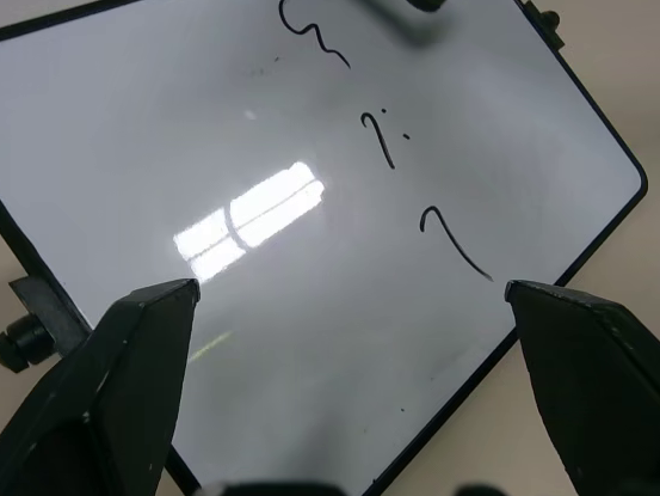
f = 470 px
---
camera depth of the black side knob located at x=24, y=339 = 12.7 centimetres
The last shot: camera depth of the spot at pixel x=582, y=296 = 8.6 centimetres
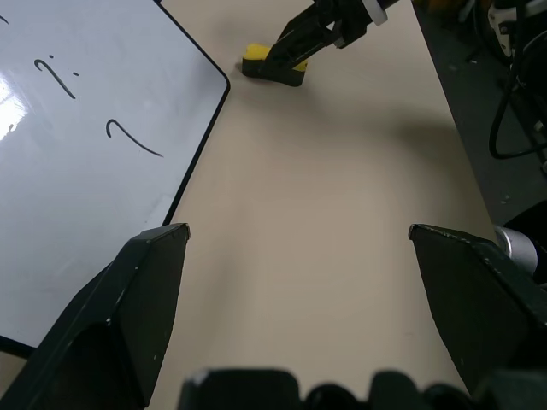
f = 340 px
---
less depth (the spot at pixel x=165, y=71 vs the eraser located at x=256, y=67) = the spot at pixel x=165, y=71
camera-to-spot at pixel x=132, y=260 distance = 6.9 centimetres
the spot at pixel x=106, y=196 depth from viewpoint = 21.0 centimetres
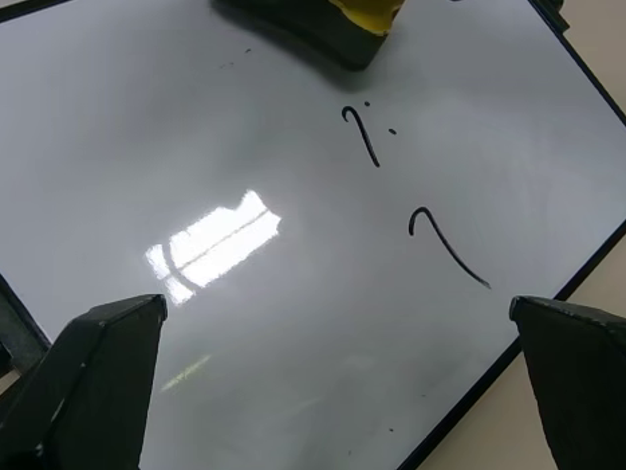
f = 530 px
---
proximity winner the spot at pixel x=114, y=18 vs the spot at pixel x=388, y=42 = the spot at pixel x=114, y=18
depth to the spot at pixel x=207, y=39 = 19.5 centimetres
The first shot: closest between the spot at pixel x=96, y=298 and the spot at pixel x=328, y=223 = the spot at pixel x=96, y=298
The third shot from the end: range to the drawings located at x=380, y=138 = 22.1 centimetres
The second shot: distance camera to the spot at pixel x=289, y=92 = 33.3 centimetres
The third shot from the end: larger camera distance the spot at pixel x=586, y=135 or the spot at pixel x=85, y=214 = the spot at pixel x=586, y=135
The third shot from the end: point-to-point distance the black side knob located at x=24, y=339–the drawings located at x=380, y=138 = 16.2 centimetres
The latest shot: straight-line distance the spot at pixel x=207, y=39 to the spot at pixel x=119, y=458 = 15.8 centimetres
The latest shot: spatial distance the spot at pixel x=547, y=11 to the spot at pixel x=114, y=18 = 21.5 centimetres
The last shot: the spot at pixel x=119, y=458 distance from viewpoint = 7.6 centimetres
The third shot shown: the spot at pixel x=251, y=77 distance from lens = 19.7 centimetres
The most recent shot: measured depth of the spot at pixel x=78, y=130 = 16.4 centimetres
